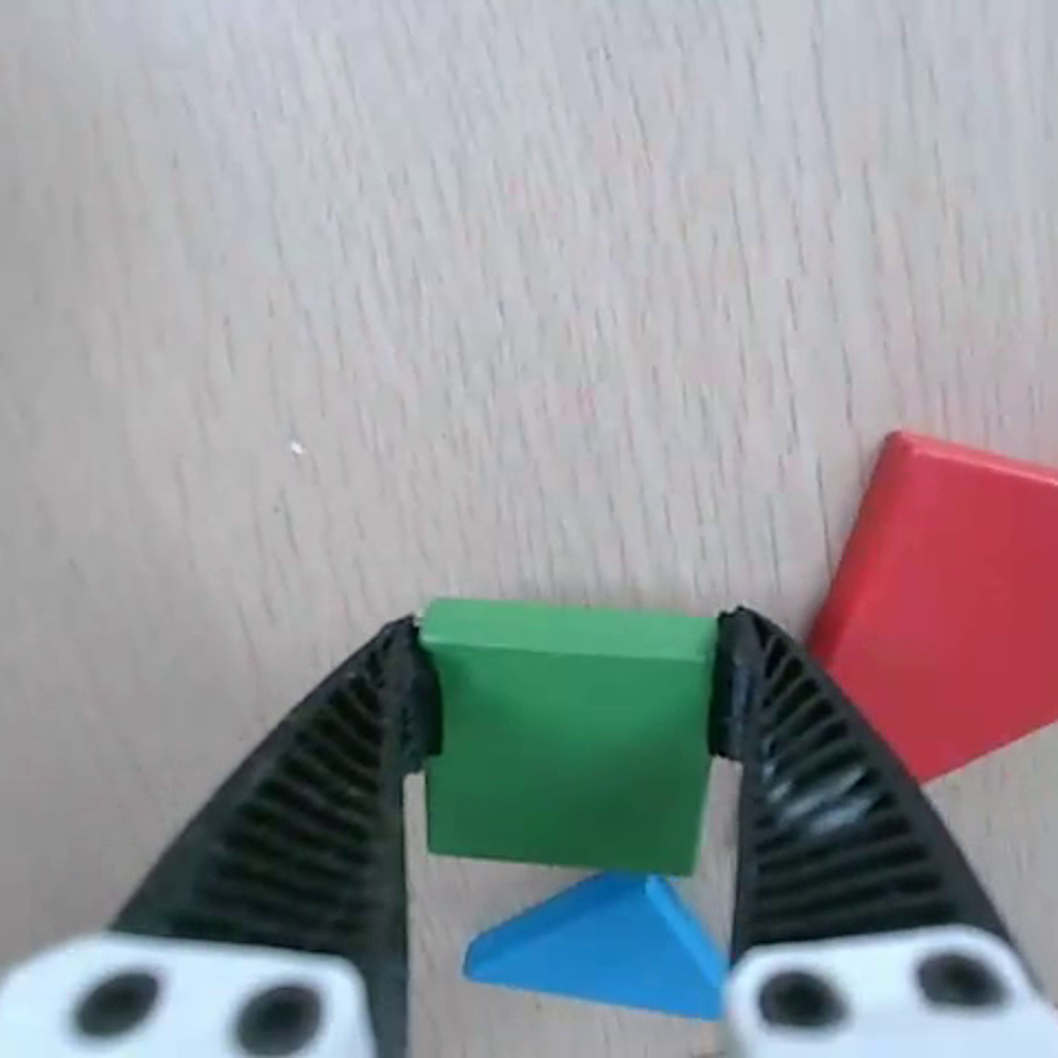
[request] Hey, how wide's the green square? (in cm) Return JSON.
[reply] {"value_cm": 3.4}
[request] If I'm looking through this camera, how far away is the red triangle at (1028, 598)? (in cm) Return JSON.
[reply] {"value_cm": 14.4}
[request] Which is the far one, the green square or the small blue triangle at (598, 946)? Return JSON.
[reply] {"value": "small blue triangle"}
